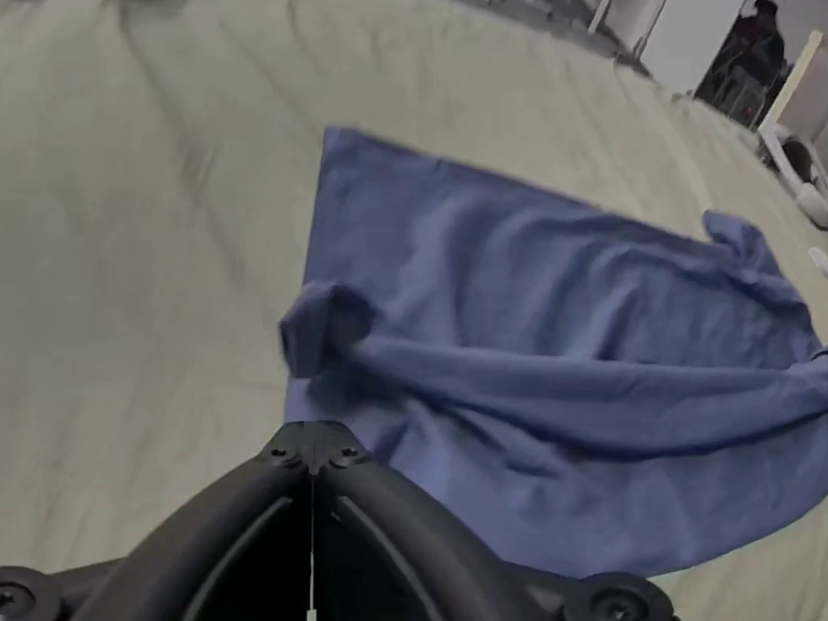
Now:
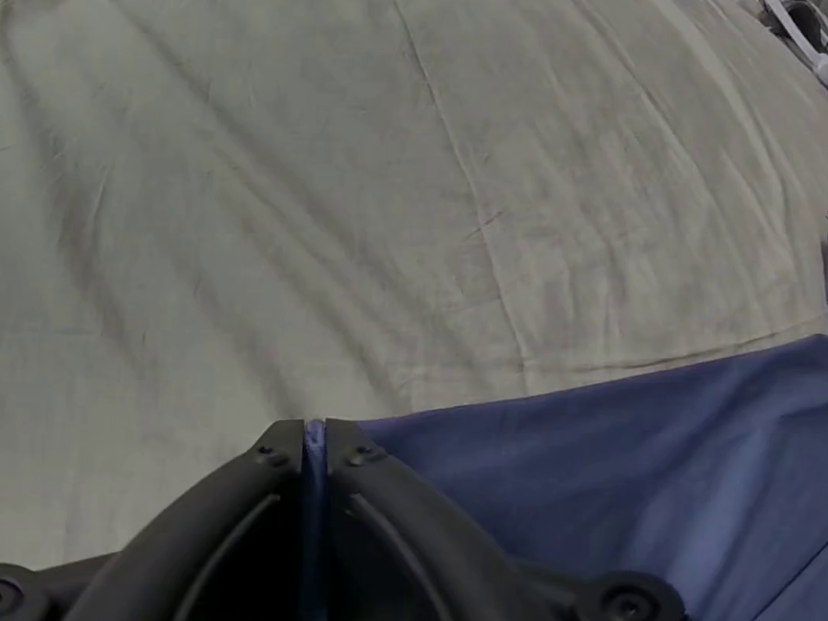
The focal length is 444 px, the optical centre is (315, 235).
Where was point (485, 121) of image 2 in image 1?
[496, 175]
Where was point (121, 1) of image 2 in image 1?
[227, 28]
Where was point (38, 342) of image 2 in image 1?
[149, 236]
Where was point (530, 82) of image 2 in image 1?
[534, 158]
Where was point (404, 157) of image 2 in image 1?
[435, 184]
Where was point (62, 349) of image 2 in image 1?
[170, 245]
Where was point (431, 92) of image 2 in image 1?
[460, 149]
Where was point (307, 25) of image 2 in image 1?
[374, 84]
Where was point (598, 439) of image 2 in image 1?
[556, 368]
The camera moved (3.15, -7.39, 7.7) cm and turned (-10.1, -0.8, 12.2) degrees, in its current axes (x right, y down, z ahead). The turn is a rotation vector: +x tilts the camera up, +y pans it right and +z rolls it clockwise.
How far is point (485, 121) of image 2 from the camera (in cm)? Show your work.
In image 1: (496, 175)
Lens distortion: too large to triangulate
Depth by eye ~ 27.2 cm
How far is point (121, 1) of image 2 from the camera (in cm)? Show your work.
In image 1: (227, 28)
Lens distortion: too large to triangulate
Depth by eye ~ 36.7 cm
